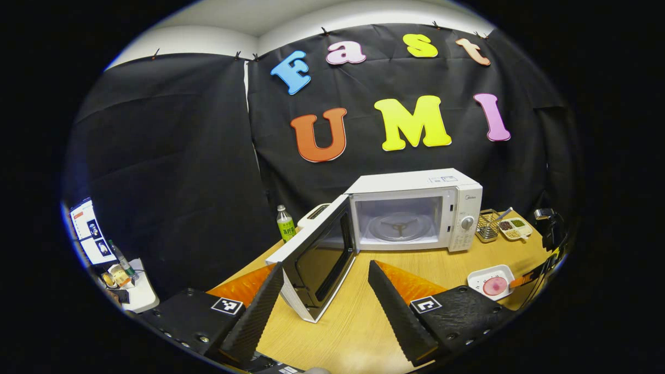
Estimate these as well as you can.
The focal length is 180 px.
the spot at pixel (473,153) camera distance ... 614 millimeters
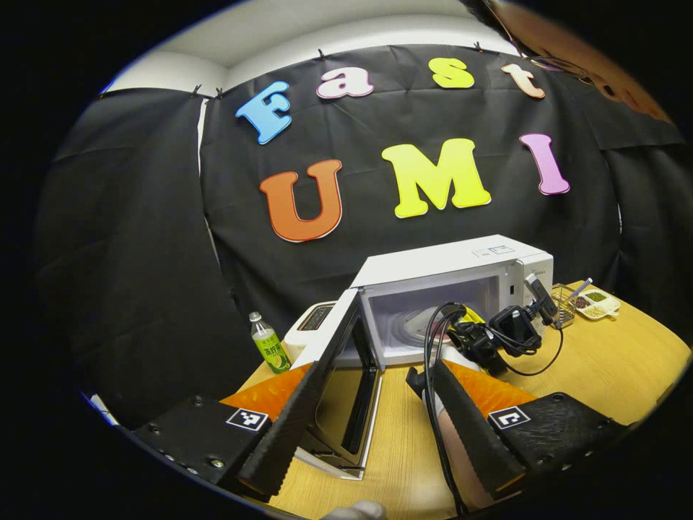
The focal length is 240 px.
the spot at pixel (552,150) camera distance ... 522 millimeters
